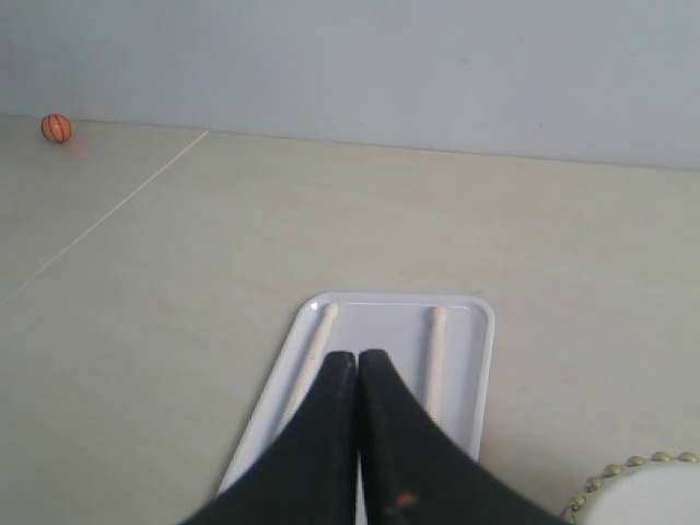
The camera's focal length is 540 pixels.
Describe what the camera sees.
A pale table against a plain light wall holds a shallow white tray with two light-coloured sticks in it. A small orange ball sits far off at the left, and part of a white round object with a beaded edge shows at the bottom right. The dark gripper reaches in from the bottom, in front of the tray.
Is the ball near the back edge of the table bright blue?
No, the ball is orange with dark lines.
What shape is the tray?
Rectangular with rounded corners
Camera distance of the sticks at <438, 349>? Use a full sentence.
The distance from the camera to the sticks at <438, 349> is 471 millimetres.
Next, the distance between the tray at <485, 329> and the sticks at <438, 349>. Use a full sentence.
The distance separating the tray at <485, 329> and the sticks at <438, 349> is roughly 45 millimetres.
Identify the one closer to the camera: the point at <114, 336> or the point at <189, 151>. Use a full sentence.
Of the point at <114, 336> and the point at <189, 151>, the shallower in depth is the point at <114, 336>.
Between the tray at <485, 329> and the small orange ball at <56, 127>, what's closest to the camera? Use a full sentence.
Depth-wise, of the tray at <485, 329> and the small orange ball at <56, 127>, the nearer is the tray.
